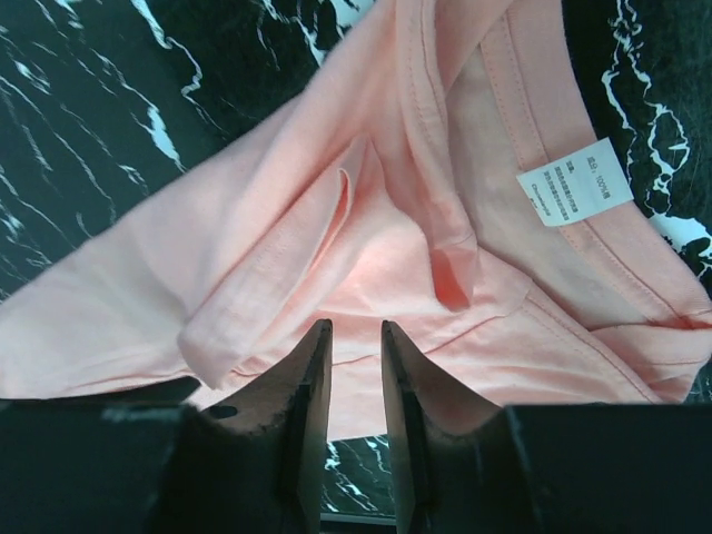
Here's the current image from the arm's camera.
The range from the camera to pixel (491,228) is 19.1 cm.
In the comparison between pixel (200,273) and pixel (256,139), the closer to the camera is pixel (256,139).
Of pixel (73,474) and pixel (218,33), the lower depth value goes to pixel (73,474).
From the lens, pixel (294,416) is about 7.5 cm away.
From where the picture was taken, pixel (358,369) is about 27.8 cm away.
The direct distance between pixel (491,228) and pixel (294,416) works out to 14.2 cm.
